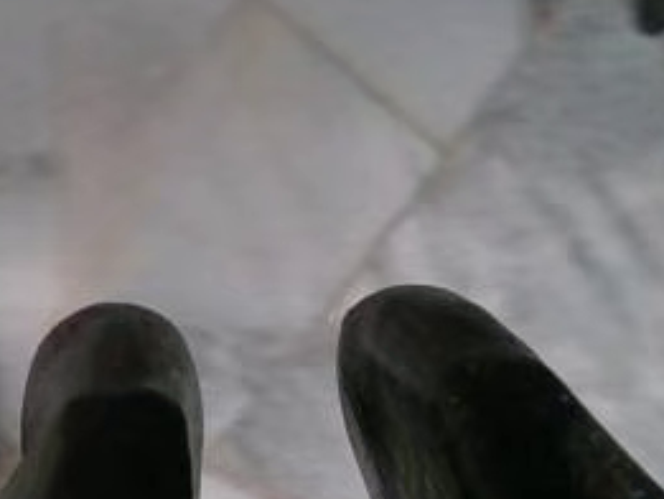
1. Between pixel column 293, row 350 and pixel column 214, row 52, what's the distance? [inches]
Best guess: 7.6 in.
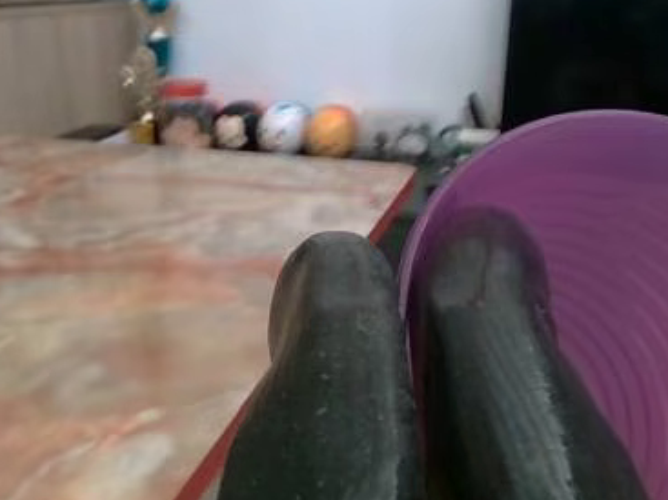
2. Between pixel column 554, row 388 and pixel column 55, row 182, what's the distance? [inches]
Best guess: 33.6 in.
